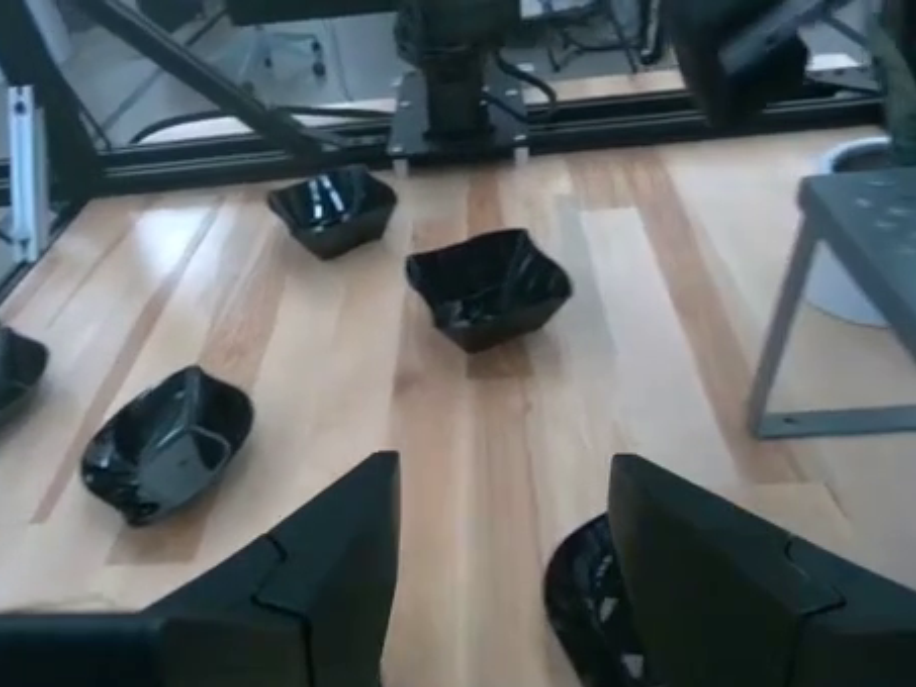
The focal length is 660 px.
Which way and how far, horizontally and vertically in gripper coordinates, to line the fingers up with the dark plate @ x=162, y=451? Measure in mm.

156 millimeters to the left; 100 millimeters down

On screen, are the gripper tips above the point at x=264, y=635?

yes

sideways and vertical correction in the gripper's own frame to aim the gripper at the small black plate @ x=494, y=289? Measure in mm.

20 millimeters to the right; 47 millimeters down

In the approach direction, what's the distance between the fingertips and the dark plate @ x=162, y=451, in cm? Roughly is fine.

20 centimeters

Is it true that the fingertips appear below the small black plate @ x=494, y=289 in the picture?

yes

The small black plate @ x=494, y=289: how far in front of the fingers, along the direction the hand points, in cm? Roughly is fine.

33 centimeters

